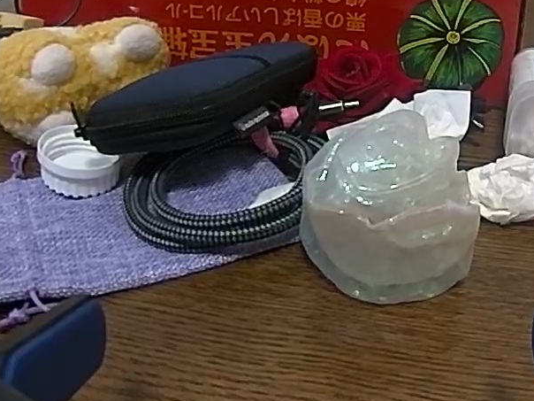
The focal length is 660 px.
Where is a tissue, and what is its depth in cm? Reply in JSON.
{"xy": [514, 187], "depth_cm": 26.7}
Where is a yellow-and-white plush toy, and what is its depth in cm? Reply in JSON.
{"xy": [22, 79], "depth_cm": 30.3}
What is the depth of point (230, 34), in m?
0.390
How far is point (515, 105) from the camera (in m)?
0.299
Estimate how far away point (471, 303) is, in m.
0.229
